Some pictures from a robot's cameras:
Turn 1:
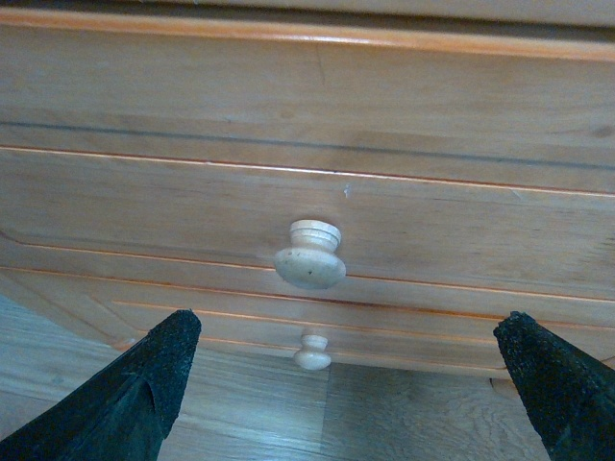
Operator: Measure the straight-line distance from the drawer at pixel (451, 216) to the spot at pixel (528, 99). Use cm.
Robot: 4.4 cm
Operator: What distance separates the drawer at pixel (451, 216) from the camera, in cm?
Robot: 11.9 cm
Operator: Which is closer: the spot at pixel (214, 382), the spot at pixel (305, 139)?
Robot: The spot at pixel (305, 139)
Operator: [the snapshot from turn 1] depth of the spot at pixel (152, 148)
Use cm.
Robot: 10.9 cm
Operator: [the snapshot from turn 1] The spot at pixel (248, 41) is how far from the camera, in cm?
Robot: 7.8 cm
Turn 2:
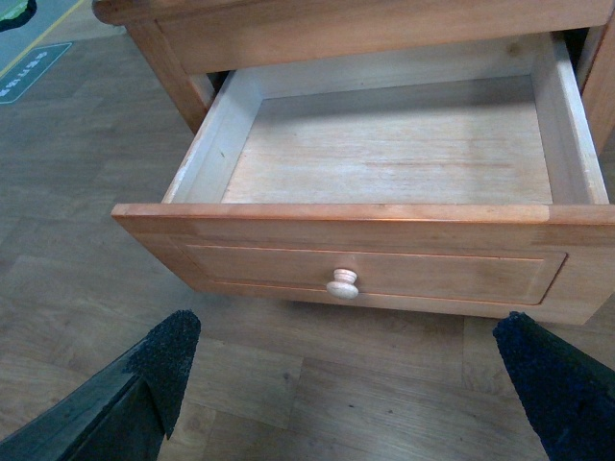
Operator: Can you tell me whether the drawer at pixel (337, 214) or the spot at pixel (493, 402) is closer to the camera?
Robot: The drawer at pixel (337, 214)
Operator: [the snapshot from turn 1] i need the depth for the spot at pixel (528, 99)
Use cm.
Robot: 8.2 cm
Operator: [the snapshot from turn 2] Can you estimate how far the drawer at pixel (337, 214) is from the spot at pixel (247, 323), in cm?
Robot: 48.7 cm
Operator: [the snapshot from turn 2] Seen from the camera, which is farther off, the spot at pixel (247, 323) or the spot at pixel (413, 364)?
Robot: The spot at pixel (247, 323)
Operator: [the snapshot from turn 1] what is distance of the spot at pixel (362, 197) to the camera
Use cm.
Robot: 11.7 cm
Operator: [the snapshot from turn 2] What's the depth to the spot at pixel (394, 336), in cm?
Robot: 60.4 cm
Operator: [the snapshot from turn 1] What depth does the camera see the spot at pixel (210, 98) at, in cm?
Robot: 9.1 cm
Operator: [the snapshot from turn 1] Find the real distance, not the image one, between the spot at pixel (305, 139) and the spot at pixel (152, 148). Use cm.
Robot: 4.5 cm
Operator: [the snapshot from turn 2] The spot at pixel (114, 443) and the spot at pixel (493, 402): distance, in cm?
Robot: 56.6 cm
